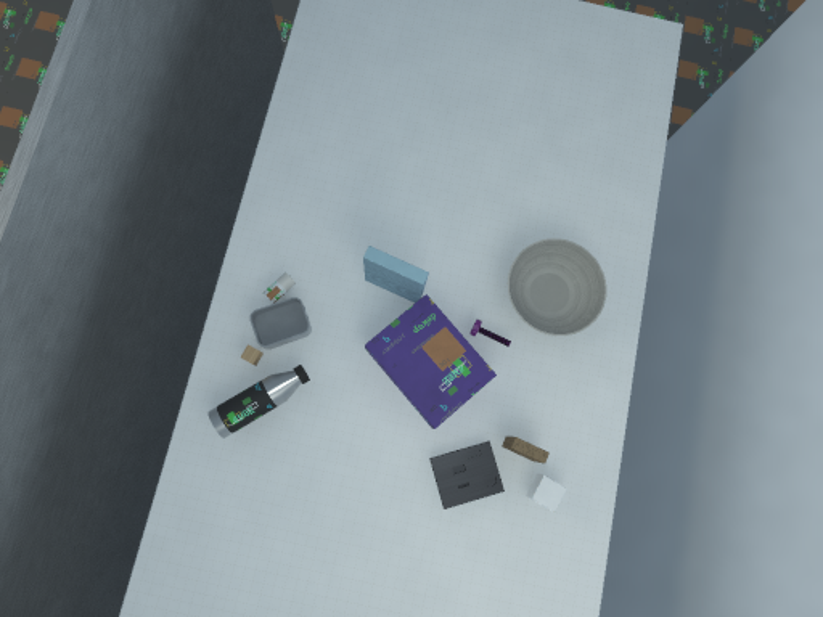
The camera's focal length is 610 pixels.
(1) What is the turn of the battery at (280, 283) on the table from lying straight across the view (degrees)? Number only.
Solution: 45
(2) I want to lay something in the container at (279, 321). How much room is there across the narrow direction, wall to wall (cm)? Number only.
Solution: 5.9
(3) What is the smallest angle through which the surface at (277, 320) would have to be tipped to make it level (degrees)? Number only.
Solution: 0
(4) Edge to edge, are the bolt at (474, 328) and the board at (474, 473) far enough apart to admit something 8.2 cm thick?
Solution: yep
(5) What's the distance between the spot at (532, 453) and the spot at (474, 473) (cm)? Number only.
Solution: 10.5
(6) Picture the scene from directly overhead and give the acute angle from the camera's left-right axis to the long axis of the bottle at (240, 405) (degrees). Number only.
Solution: 31
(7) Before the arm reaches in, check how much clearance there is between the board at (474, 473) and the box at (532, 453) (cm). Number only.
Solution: 1.8
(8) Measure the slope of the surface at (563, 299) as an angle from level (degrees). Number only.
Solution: 2
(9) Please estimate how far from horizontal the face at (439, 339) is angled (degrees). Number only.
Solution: 0
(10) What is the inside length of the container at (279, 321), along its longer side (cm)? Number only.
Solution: 8.3
